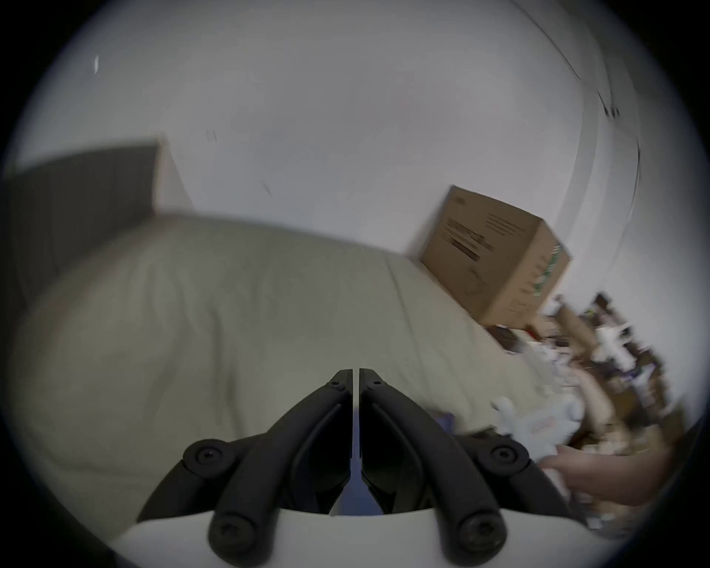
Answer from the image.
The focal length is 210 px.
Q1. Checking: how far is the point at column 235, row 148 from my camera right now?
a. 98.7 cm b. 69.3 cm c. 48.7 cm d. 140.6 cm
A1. b

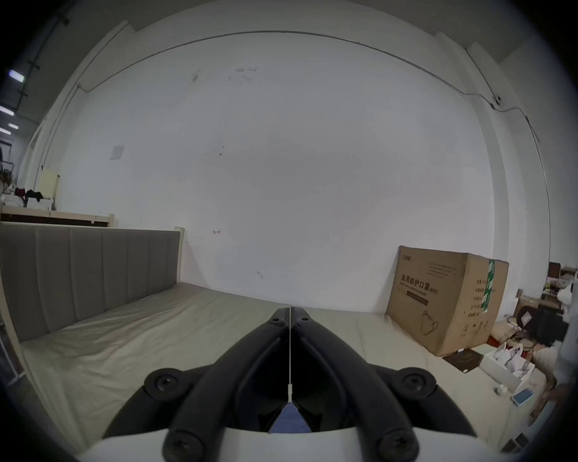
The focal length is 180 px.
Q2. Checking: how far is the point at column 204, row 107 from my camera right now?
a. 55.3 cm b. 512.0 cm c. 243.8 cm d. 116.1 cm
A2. d

